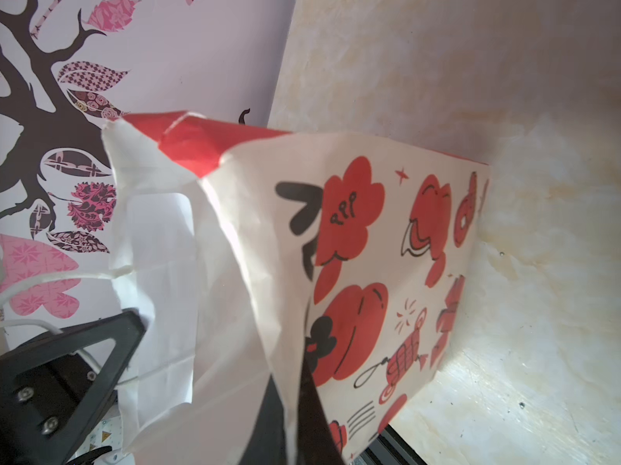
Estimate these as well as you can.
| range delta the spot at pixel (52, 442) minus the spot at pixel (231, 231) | 7.0 centimetres |
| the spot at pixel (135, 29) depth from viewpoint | 38.3 centimetres |
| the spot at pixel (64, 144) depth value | 37.3 centimetres |
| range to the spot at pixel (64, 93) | 35.3 centimetres |
